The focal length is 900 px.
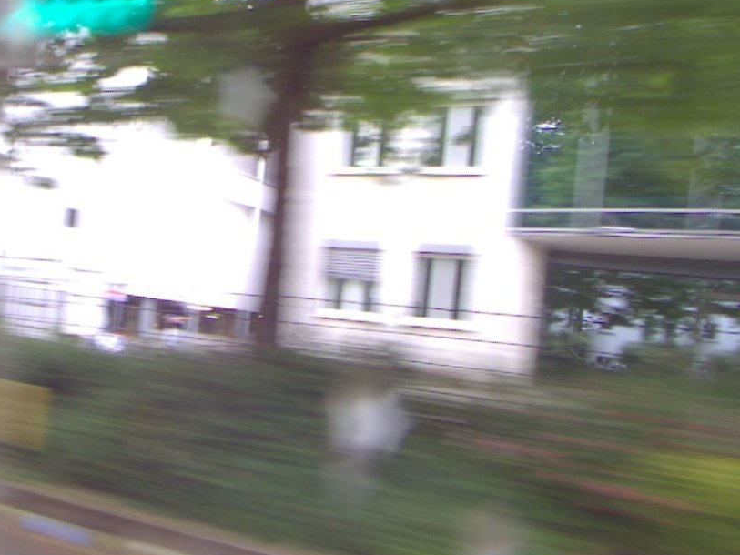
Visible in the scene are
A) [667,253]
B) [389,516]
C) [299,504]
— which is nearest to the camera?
[389,516]

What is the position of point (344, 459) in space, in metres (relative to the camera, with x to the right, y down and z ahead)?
(-0.17, 1.08, 5.55)

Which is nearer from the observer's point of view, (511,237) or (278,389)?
(278,389)

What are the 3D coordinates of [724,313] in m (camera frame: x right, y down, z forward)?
(7.20, 0.78, 20.51)

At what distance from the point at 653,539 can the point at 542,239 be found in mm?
14636

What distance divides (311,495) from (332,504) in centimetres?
14

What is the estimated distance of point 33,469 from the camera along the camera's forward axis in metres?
5.98

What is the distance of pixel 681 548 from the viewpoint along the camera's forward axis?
17.1 feet

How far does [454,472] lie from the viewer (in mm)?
5710

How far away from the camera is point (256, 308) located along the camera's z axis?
6.72 metres

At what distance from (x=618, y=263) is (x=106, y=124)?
13.8 m

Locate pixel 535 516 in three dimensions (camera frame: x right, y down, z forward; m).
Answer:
(0.95, 1.35, 5.46)

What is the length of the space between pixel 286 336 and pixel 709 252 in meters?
14.5

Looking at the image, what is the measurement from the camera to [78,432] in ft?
19.3

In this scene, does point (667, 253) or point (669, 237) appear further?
point (667, 253)

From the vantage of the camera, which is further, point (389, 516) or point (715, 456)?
point (715, 456)

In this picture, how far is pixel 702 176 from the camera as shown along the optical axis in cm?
915

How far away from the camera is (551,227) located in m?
18.4

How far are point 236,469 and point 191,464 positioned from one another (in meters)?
0.32

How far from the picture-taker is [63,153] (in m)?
9.30

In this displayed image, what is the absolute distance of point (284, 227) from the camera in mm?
6836

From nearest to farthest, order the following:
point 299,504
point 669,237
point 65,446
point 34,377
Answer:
point 299,504, point 65,446, point 34,377, point 669,237

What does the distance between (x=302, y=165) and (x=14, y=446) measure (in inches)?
118
